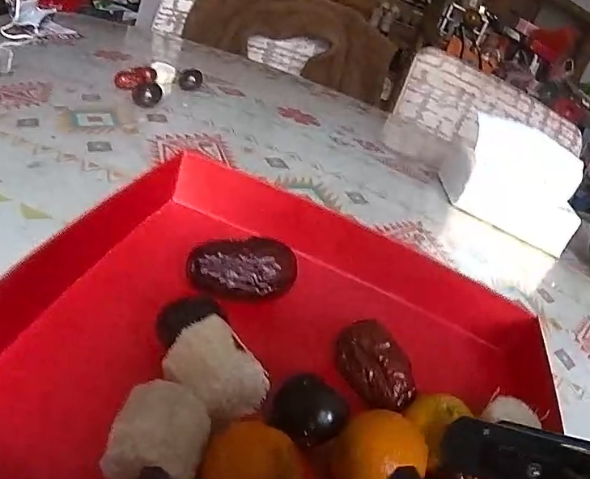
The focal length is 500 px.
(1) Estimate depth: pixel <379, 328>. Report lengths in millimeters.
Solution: 219
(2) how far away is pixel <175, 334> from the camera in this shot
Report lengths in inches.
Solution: 7.2
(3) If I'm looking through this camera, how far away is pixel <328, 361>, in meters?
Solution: 0.224
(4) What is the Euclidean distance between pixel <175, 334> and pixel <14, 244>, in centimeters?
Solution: 11.1
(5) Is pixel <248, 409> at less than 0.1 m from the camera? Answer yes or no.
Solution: no
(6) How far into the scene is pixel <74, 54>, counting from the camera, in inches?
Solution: 21.1
